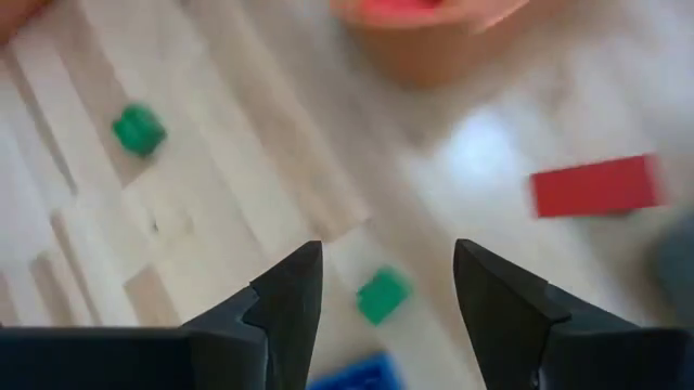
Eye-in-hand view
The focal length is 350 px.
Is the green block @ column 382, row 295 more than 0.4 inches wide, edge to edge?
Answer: yes
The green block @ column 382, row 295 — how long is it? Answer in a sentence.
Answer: Measured along its longest side, the green block @ column 382, row 295 is about 3.7 centimetres.
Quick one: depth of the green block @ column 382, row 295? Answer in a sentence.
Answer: Relative to the camera, the green block @ column 382, row 295 sits at a depth of 23.1 centimetres.
